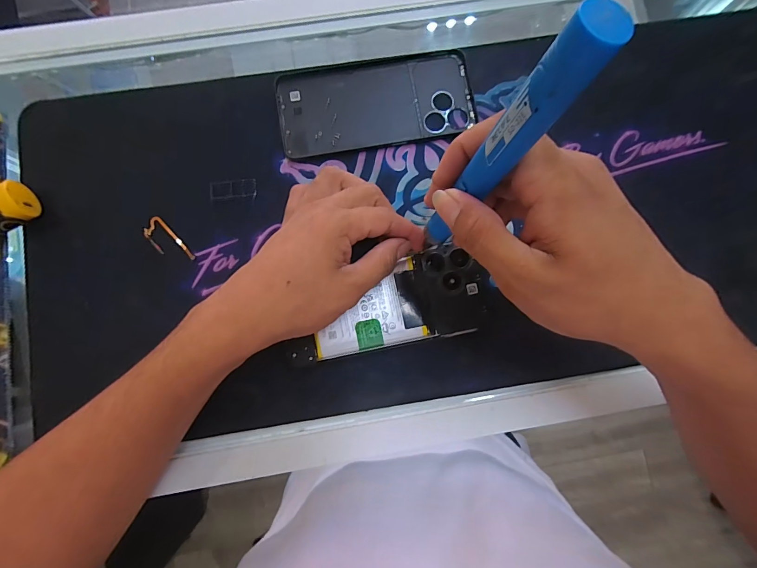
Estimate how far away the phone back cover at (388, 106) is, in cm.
31.6
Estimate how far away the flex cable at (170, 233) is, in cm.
30.1
